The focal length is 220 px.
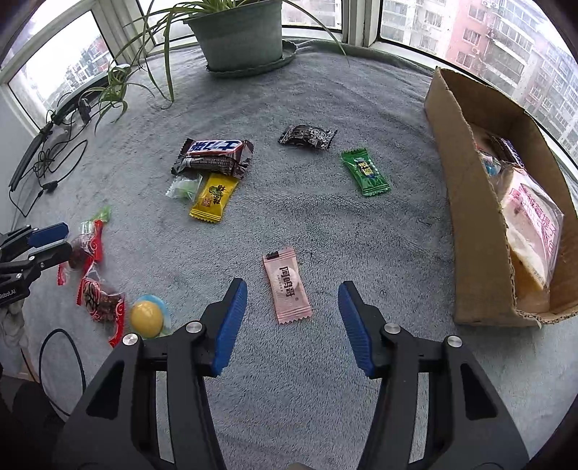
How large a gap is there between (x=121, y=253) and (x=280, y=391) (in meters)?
0.182

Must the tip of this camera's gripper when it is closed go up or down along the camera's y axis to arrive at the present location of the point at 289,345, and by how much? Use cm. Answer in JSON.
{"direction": "down", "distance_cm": 3.8}

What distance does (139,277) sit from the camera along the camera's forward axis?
156 mm

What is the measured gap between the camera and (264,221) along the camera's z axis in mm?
167

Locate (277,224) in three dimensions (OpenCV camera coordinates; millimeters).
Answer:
(-9, -3, 165)

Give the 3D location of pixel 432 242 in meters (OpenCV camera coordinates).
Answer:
(0.109, 0.011, 0.146)

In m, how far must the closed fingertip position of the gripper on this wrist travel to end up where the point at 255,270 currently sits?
0.034

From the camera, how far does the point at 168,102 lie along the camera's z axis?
0.268m

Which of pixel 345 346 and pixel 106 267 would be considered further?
pixel 106 267

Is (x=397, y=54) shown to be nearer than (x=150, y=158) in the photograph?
No

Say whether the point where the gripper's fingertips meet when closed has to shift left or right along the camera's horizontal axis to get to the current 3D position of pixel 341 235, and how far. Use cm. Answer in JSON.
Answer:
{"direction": "right", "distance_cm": 3.5}

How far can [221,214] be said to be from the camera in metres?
0.169

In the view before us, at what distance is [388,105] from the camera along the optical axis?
0.215 meters

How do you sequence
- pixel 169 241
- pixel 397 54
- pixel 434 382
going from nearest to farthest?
1. pixel 434 382
2. pixel 169 241
3. pixel 397 54

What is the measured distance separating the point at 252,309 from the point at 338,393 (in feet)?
0.266

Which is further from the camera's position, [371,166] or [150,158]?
[150,158]

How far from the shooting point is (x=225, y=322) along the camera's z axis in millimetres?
80

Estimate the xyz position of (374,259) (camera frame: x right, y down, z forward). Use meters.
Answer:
(0.059, 0.022, 0.147)

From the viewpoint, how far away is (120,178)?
21.0cm

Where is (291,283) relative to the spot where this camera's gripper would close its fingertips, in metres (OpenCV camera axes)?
(0.000, -0.001, 0.013)

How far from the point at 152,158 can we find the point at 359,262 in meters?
0.242

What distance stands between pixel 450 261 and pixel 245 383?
0.172 m

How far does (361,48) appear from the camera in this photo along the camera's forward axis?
268 millimetres

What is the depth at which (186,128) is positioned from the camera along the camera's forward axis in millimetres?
228

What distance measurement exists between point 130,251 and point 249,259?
11.9 centimetres

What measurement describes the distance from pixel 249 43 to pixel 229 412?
392mm

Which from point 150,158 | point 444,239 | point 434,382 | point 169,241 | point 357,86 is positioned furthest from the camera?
point 357,86
